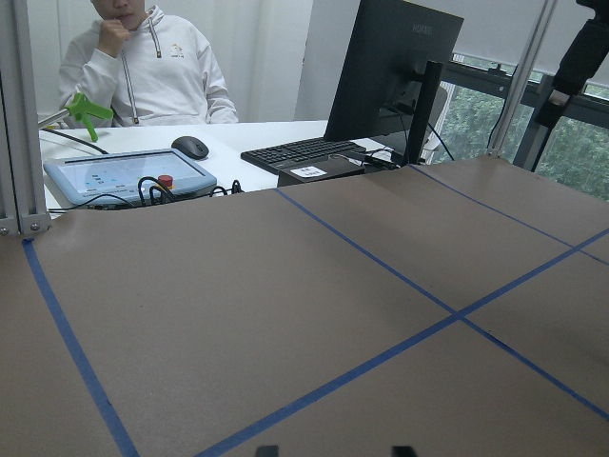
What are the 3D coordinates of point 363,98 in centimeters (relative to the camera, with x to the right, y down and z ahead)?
(13.4, -30.3, 101.4)

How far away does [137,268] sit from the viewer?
52.1 cm

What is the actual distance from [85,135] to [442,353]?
1.050 meters

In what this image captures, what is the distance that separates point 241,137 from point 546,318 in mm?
1034

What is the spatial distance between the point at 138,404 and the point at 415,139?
3.241ft

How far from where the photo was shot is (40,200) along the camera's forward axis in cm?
53.1

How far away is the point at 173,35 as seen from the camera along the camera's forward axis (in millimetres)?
1584

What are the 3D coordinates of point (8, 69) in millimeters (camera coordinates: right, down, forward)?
(-301, -164, 446)

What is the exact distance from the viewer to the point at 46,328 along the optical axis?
1.360 feet

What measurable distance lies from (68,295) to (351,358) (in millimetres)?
302

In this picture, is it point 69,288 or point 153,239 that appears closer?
point 69,288

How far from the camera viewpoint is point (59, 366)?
38.0cm

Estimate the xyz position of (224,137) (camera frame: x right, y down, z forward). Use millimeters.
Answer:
(-246, -284, 1351)

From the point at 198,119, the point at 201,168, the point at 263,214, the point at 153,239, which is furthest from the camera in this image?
the point at 198,119

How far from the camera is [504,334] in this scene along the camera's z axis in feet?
1.750

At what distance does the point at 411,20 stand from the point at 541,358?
817mm

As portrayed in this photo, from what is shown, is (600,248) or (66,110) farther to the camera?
(66,110)

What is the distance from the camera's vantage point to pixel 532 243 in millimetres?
791

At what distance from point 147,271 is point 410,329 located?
31.4 centimetres

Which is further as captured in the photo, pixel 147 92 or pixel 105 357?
pixel 147 92

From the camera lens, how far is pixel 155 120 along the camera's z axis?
1514 mm

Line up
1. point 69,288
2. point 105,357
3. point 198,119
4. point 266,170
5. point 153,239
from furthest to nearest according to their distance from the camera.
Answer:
point 198,119
point 266,170
point 153,239
point 69,288
point 105,357

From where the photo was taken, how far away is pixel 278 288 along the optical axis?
21.15 inches
